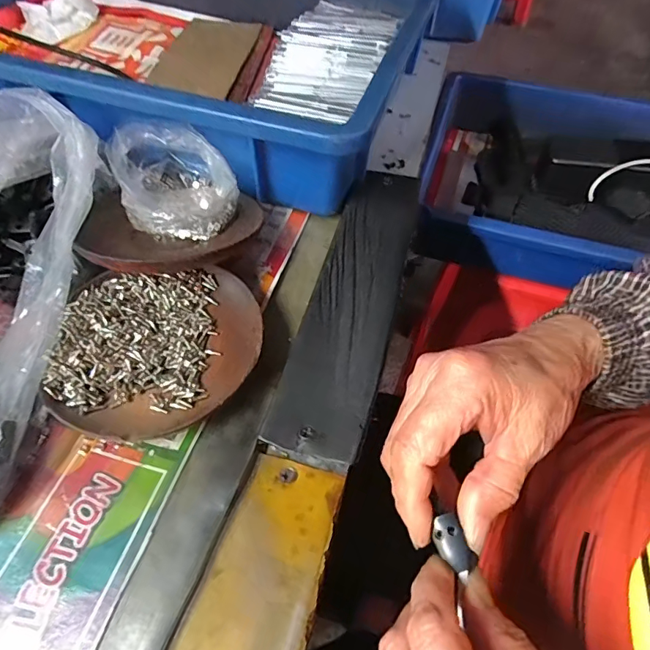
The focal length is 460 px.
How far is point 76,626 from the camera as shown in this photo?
0.602 feet

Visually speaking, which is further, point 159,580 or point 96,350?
point 96,350

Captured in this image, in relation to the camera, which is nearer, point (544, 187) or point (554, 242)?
point (554, 242)

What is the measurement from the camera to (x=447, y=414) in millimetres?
191

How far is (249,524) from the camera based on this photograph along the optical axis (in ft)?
0.685

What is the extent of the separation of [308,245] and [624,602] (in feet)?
0.841

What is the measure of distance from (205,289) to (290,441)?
10.8 cm

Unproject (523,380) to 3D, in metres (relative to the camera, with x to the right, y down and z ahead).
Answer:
(0.087, 0.025, 0.202)

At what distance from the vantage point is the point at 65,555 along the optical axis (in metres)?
0.199

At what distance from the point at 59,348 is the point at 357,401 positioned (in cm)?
15.6

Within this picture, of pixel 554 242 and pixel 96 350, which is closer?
pixel 96 350

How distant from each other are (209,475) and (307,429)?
0.051m

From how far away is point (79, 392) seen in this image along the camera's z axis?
0.749 feet

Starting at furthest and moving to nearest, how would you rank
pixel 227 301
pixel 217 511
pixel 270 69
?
pixel 270 69 → pixel 227 301 → pixel 217 511

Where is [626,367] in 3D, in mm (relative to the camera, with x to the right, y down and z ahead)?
(162, 23, 245)

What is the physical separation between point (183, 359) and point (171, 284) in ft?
0.168

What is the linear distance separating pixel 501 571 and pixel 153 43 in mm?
548

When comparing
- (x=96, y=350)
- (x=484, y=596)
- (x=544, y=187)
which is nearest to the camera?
(x=484, y=596)

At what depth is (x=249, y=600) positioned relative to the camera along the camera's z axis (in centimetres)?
19.1

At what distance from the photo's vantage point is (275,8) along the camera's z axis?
1.655ft

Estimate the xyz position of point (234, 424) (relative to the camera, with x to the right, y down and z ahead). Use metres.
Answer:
(-0.047, 0.051, 0.236)

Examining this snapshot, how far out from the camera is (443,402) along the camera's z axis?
0.634 ft

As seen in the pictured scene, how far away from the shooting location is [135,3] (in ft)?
1.673
